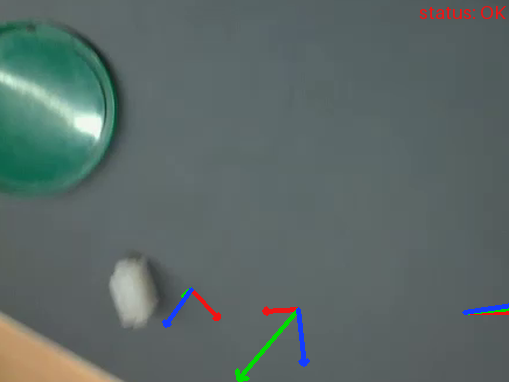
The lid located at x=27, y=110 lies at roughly 0.358 m from the camera.
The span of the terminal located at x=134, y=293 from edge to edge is 0.022 m.
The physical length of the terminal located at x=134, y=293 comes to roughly 0.035 m.
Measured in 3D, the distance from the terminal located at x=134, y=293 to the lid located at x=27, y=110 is 0.106 m.
